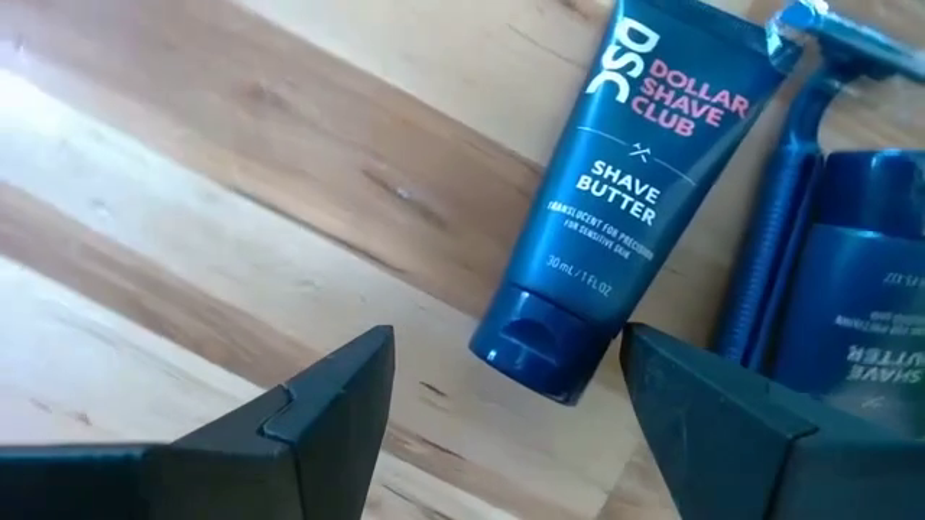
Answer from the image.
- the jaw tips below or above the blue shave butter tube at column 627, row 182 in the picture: Below
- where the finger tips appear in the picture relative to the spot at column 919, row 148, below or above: Below
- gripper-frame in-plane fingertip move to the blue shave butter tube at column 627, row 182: Right by 2.4 cm / up by 3.5 cm
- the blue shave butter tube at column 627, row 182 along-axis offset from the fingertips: 0.7 cm
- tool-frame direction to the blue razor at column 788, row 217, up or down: Up
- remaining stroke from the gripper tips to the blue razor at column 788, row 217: 1.3 cm
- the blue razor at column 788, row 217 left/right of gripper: Right
